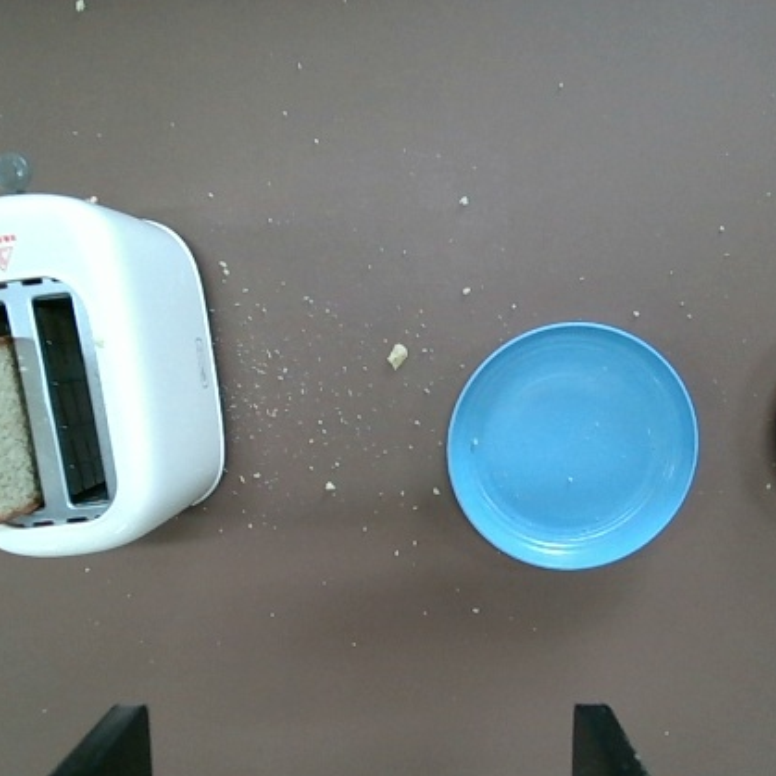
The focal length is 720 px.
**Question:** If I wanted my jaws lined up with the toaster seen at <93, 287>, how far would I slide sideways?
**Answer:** From here, 6.9 inches to the left.

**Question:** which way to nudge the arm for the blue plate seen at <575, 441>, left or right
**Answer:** From what I can see, right.

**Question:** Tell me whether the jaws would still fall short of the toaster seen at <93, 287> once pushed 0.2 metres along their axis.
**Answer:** yes

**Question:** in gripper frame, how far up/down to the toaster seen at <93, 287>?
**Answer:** It's 5.3 inches up in the gripper's frame.

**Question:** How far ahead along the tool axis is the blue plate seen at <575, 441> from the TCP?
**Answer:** Estimated 16.5 inches.

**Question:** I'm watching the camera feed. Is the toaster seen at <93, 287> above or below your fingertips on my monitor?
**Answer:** The toaster seen at <93, 287> appears above the fingertips in the photo.

